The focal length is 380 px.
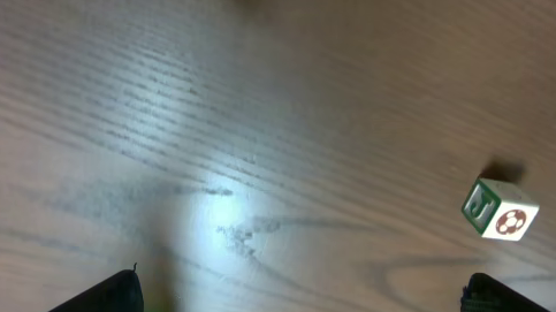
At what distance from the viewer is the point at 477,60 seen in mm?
211

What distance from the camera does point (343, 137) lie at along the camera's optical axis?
0.745 ft

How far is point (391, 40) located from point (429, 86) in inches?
1.50

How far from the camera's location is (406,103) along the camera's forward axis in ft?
0.720

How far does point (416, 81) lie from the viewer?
0.213 m

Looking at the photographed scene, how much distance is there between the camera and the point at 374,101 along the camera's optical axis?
8.57 inches

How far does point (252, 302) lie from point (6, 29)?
228mm

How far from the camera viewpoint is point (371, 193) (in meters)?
0.248

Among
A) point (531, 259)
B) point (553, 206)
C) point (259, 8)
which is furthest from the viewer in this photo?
point (531, 259)

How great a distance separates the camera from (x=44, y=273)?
0.257 meters

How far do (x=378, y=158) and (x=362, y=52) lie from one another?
6.9 centimetres

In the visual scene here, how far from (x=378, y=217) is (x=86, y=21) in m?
0.208

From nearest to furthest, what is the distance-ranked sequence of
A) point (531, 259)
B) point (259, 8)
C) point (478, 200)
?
point (259, 8), point (478, 200), point (531, 259)

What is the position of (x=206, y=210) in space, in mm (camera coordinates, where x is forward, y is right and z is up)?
(243, -45, -35)

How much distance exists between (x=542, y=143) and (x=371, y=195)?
122 millimetres

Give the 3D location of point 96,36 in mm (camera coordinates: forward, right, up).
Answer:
(190, -89, 59)

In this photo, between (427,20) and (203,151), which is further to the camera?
(203,151)

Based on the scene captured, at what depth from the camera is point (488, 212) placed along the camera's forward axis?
0.233 metres

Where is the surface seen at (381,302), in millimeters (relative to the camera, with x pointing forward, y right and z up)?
(300, 85, -120)

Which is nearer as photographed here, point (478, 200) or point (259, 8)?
point (259, 8)

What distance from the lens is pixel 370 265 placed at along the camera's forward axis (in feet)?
0.918

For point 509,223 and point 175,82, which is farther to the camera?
point 509,223

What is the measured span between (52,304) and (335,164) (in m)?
0.221
